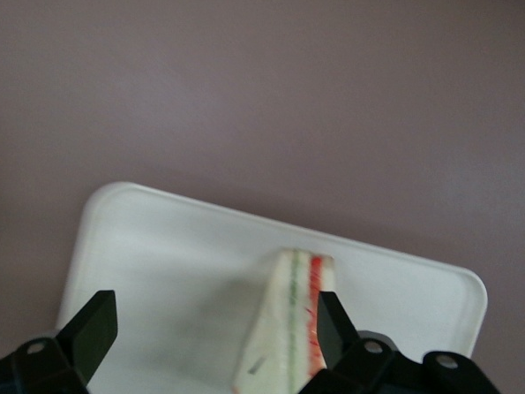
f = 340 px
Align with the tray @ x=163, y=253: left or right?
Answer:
Left.
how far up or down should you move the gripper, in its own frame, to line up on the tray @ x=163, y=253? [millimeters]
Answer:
Down: 30 millimeters.
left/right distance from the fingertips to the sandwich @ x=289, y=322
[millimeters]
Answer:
Right: 50 millimeters.
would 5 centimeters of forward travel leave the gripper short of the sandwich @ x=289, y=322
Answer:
Yes.
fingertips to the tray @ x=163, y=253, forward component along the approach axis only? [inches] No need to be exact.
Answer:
Approximately 5 inches.
